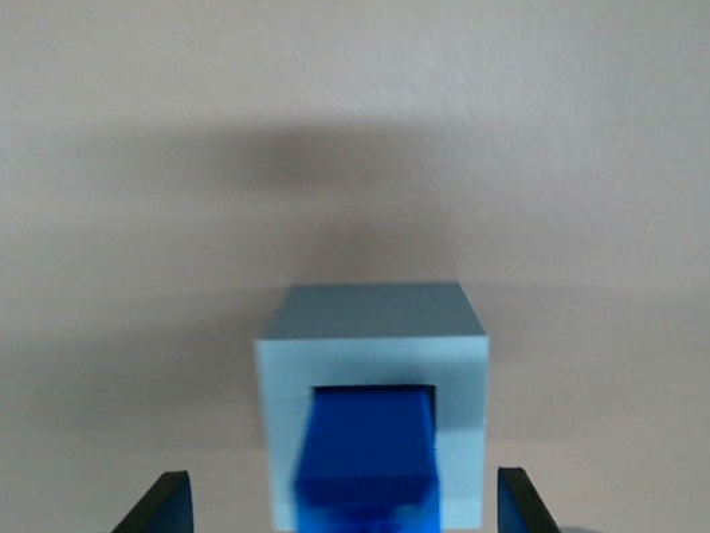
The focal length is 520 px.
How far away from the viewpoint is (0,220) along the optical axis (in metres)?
0.28

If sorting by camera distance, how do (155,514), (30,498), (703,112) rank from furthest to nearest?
(30,498) → (703,112) → (155,514)

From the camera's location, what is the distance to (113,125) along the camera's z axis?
10.45 inches

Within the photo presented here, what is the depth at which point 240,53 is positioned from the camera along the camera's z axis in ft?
0.84

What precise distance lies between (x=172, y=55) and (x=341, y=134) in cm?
8.9

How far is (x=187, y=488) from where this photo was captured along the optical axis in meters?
0.14

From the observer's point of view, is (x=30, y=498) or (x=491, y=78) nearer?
(x=491, y=78)

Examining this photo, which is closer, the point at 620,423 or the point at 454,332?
the point at 454,332

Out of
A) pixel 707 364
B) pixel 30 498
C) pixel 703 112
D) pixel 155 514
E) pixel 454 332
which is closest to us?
pixel 155 514

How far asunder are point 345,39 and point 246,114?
0.06 m

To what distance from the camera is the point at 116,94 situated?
262 mm

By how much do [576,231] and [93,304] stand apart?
26.0 centimetres

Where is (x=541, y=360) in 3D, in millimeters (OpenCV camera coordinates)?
(104, 52, 279)

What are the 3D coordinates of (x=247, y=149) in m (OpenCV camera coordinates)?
(-0.053, -0.058, 0.265)

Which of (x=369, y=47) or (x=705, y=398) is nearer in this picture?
(x=369, y=47)

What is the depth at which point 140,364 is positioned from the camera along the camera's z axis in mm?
291

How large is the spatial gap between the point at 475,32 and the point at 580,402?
20.4cm

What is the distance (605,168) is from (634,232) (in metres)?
0.04

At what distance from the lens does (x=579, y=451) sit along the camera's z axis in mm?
290

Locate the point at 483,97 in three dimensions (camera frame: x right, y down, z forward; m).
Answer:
(0.063, -0.083, 0.254)

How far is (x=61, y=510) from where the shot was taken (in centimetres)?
31.3

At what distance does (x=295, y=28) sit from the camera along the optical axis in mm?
252

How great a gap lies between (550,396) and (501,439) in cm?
3.8
